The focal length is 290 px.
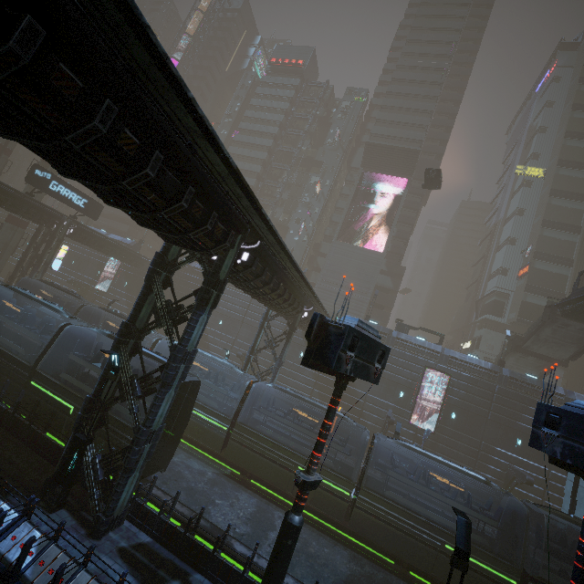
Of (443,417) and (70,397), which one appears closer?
(70,397)

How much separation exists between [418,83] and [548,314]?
45.3 metres

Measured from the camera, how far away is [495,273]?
54.1m

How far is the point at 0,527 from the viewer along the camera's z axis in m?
8.27

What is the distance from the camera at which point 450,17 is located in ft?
177

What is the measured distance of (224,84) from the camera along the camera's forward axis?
75.8 meters

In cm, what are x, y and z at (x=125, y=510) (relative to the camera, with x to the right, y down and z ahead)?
(-597, 783, 1046)

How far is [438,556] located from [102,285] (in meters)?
51.2

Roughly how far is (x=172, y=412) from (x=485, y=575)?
17259mm

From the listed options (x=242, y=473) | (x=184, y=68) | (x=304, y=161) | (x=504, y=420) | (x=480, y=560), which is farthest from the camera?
(x=184, y=68)

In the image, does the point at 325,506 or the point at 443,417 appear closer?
the point at 325,506

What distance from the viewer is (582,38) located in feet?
193

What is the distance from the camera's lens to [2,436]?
12672mm

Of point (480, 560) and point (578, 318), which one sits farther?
point (578, 318)

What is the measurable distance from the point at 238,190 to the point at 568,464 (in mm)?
11945

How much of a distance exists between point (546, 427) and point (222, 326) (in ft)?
119

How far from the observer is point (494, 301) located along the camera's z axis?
168 feet

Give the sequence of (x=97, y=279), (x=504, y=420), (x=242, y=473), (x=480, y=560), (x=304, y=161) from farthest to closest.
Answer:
(x=304, y=161) → (x=97, y=279) → (x=504, y=420) → (x=242, y=473) → (x=480, y=560)

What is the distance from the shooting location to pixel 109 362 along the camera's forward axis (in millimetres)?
11203

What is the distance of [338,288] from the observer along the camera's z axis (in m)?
48.9

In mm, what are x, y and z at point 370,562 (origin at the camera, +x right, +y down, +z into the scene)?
(4204, 14579, 15734)

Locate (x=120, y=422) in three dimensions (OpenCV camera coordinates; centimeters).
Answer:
(-792, 606, 1352)

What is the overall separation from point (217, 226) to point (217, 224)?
0.09 meters
